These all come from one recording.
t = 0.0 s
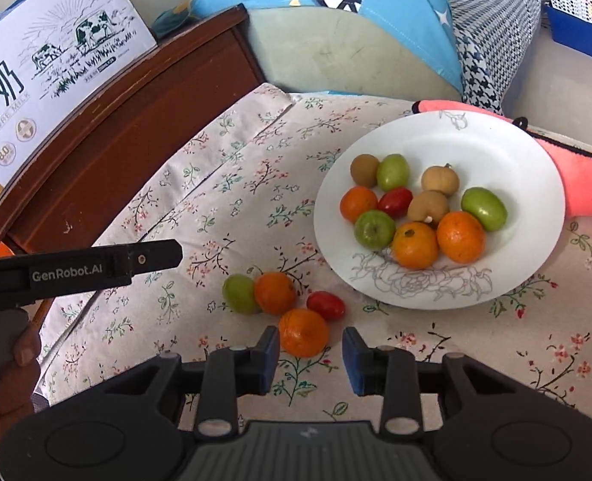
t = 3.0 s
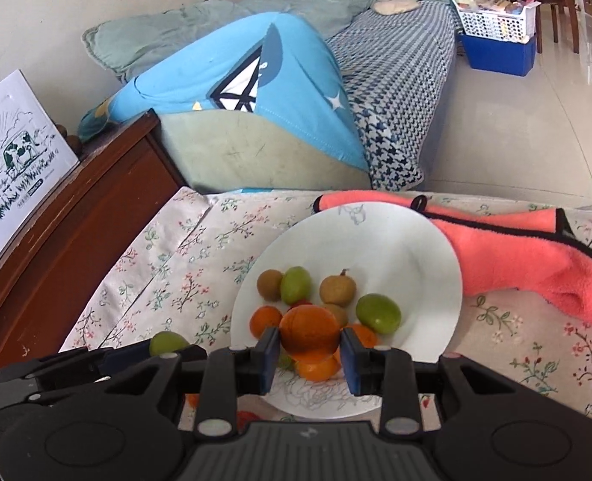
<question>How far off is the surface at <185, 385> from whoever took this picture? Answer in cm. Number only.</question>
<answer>8.4</answer>
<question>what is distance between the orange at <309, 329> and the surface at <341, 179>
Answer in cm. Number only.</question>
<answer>30.5</answer>
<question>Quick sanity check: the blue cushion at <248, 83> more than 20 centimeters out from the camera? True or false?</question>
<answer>true</answer>
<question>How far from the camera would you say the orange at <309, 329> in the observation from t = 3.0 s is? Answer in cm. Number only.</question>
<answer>13.3</answer>
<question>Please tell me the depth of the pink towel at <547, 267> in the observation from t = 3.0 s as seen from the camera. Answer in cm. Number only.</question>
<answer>18.0</answer>
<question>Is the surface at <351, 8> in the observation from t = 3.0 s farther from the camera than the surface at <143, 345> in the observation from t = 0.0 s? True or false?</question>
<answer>true</answer>
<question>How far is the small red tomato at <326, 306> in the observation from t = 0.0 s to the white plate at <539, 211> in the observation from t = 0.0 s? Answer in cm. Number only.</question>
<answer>16.9</answer>
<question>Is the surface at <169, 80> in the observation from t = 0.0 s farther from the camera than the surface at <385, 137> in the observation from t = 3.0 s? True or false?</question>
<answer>false</answer>
